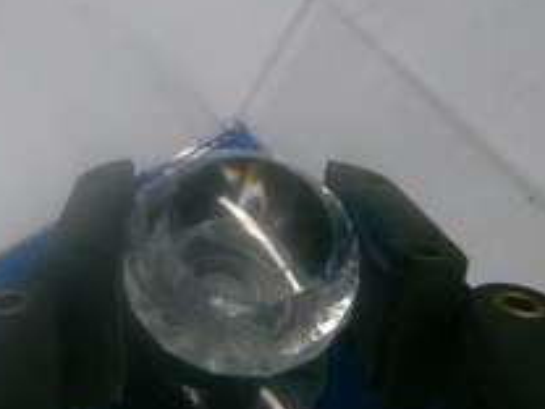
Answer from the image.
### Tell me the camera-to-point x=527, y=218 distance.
19.3 cm

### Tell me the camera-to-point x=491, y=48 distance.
23.0 cm

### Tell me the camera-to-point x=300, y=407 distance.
10.4 cm

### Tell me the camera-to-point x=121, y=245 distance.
8.3 cm

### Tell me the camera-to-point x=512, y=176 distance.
20.0 cm

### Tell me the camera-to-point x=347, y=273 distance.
8.7 cm

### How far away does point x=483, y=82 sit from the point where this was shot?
22.0 cm

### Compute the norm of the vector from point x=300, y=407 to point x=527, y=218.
12.0 cm

